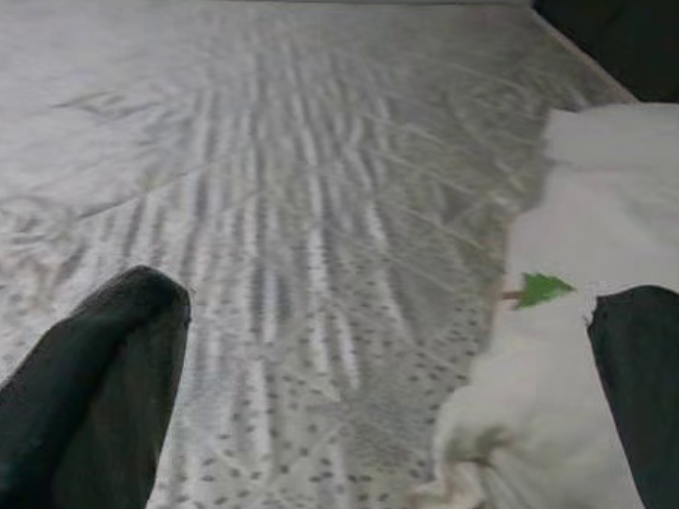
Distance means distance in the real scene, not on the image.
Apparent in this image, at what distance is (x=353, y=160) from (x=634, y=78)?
1.841ft

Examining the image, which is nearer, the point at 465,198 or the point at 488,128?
the point at 465,198

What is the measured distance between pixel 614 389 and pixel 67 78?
1076 mm

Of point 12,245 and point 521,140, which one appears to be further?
point 521,140

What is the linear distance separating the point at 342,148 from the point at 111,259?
0.363m

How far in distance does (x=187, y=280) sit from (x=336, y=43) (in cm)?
72.3

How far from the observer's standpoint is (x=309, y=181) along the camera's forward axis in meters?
0.802

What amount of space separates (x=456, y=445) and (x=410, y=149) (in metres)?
0.537

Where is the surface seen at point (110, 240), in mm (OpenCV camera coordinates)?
(-251, -15, 682)

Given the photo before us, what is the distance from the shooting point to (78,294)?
612 mm

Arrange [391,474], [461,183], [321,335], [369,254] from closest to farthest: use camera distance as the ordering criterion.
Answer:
[391,474], [321,335], [369,254], [461,183]

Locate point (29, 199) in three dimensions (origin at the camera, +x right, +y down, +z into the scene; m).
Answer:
(-0.367, -0.065, 0.740)

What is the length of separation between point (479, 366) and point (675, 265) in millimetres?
161

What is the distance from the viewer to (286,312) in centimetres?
60.7

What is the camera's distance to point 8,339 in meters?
0.561

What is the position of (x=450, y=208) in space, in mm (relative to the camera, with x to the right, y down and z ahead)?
(137, -56, 773)

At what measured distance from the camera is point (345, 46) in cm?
118.6

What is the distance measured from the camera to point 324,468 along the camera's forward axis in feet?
1.544

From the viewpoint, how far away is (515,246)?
22.18 inches

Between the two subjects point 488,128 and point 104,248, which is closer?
point 104,248

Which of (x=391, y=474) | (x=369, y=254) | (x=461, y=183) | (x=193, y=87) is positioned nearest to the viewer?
(x=391, y=474)

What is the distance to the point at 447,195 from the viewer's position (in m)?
0.798

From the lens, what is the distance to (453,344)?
58.7 centimetres
